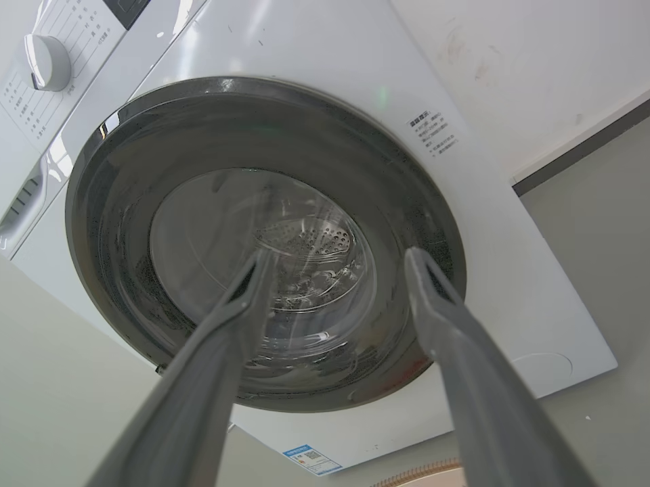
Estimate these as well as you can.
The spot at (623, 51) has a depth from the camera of 29.6 inches.
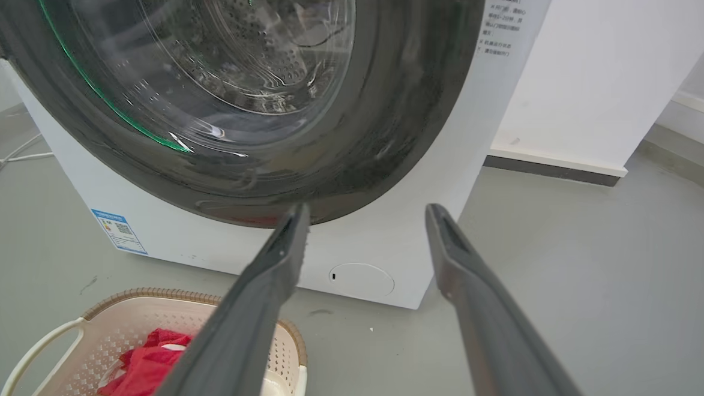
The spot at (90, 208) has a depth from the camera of 20.9 inches.
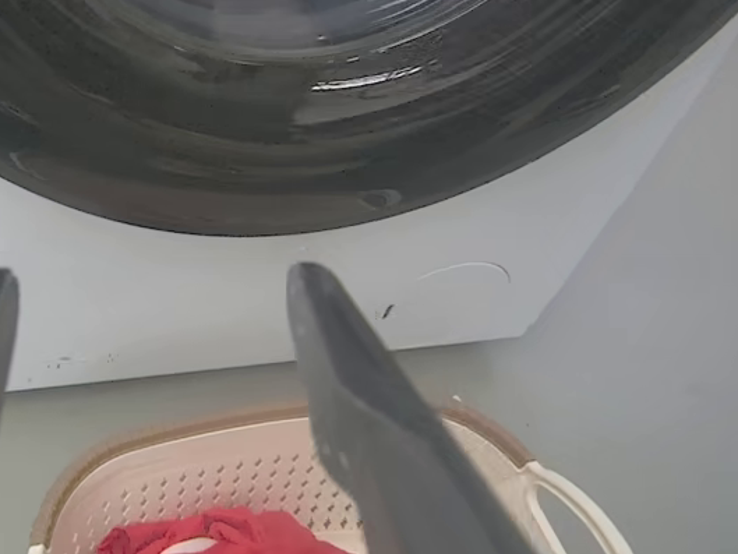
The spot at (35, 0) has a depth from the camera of 11.0 inches.
